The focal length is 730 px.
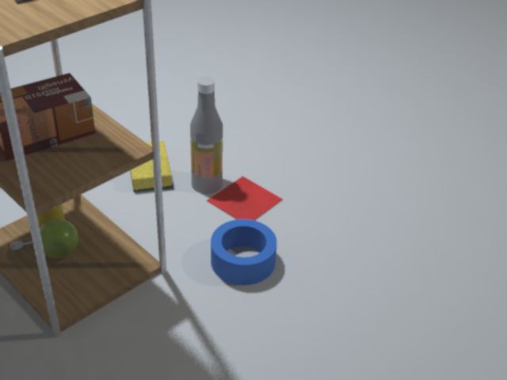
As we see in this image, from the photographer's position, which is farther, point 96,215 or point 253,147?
point 253,147

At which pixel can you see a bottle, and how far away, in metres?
(206, 141), 1.311 metres

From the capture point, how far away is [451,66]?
1802mm

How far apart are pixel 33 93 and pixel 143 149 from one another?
177 millimetres

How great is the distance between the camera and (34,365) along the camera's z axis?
1.07 m

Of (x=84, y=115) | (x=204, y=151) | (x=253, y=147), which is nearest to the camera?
(x=84, y=115)

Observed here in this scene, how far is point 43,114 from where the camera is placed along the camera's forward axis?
1027mm

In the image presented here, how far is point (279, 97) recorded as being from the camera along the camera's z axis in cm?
166.4

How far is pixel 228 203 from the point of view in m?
1.37

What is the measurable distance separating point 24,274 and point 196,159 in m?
0.36

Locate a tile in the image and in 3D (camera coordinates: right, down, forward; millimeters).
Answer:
(244, 199), at (-17, 19, 1376)

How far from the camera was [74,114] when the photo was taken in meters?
1.06

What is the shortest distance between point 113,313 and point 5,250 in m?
0.23

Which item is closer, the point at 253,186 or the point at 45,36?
the point at 45,36

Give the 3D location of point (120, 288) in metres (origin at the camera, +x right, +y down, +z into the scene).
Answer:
(-0.215, 0.159, 1.177)

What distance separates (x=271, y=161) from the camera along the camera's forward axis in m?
1.48

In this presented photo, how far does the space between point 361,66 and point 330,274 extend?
2.373 ft

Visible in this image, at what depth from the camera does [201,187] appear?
1.38 m

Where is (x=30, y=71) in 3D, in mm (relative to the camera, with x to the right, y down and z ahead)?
(-524, -279, 1714)
